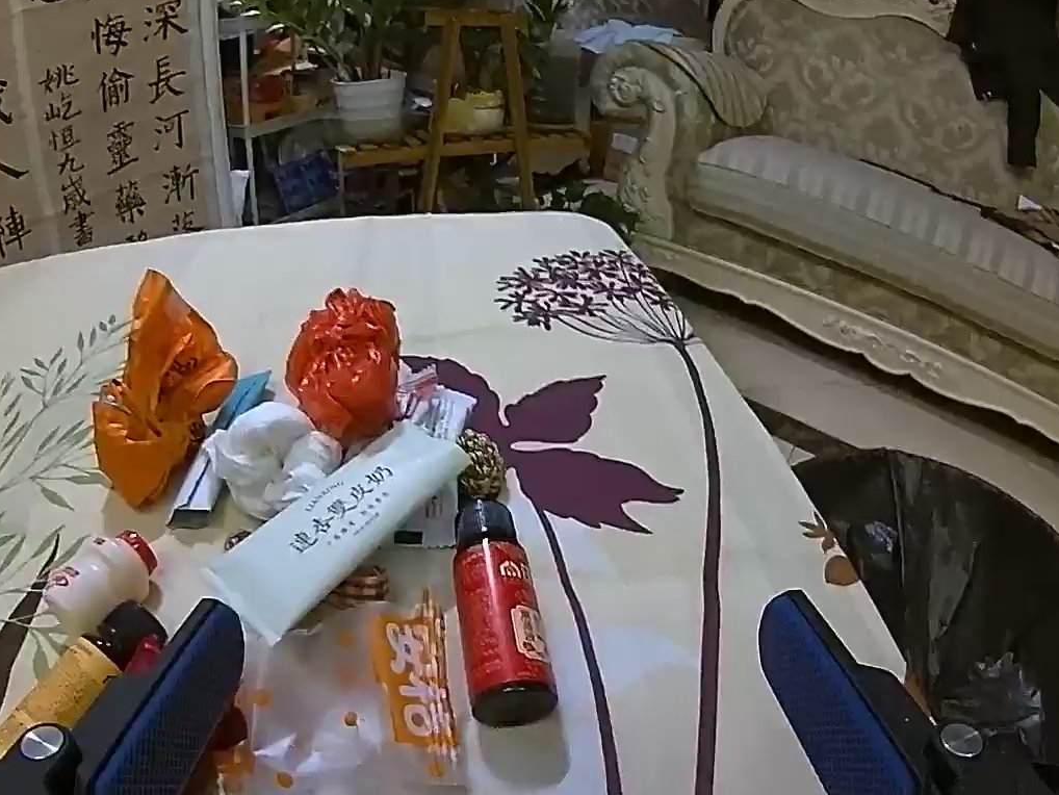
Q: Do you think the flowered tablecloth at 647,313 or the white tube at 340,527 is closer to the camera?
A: The white tube
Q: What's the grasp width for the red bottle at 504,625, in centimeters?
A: 2.3 cm
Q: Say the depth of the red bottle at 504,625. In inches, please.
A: 6.7 in
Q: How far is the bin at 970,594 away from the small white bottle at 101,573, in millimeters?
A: 505 mm
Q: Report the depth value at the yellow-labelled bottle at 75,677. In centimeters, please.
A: 14.3 cm
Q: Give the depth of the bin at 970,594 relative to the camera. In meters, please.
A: 0.355 m
